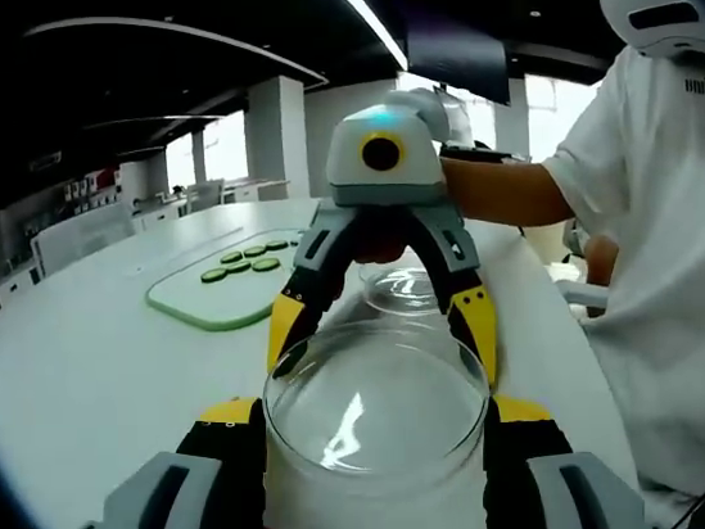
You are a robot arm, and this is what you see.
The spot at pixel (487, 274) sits 0.255 meters from the camera.
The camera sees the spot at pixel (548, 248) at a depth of 2.595 meters.
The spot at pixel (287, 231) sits 0.480 meters from the camera.
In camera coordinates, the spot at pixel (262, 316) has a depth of 0.212 meters.
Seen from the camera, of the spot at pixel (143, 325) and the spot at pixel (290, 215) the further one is the spot at pixel (290, 215).
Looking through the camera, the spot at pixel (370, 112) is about 0.152 meters away.
